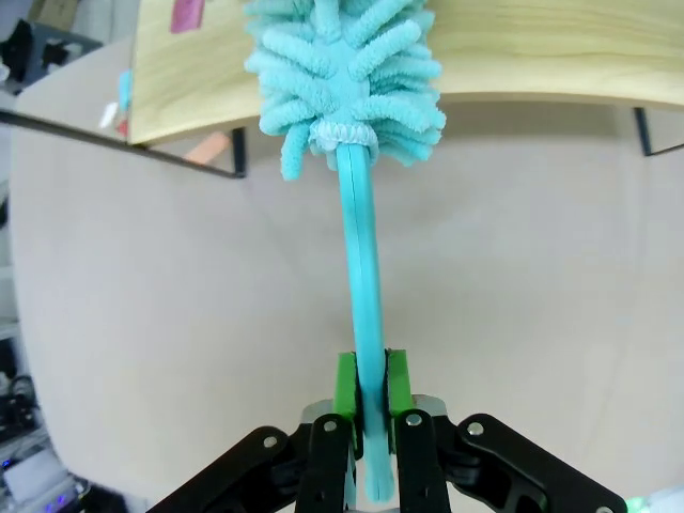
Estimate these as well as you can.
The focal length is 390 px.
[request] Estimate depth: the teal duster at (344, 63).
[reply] The distance between the lens and the teal duster at (344, 63) is 11.9cm.
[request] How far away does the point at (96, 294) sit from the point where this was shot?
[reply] From the lens, the point at (96, 294) is about 38.8cm away.
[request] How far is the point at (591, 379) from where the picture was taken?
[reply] The distance between the camera and the point at (591, 379) comes out to 31.4cm.
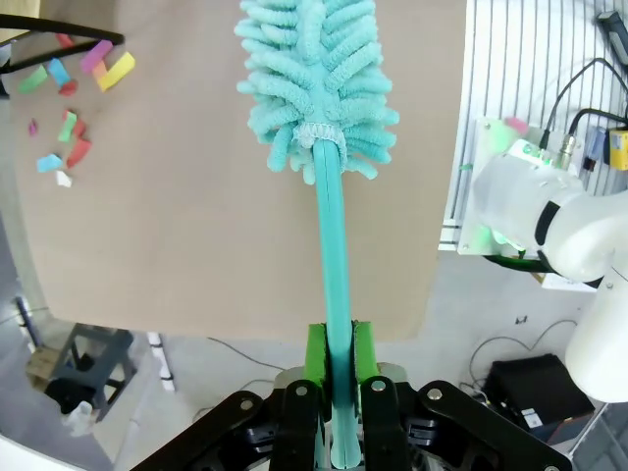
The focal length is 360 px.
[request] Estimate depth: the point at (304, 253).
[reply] The distance between the lens and the point at (304, 253) is 43.8cm.
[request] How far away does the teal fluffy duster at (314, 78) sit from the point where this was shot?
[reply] From the lens, the teal fluffy duster at (314, 78) is about 12.5cm away.
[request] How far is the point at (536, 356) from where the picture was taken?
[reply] The distance between the camera and the point at (536, 356) comes out to 169.3cm.
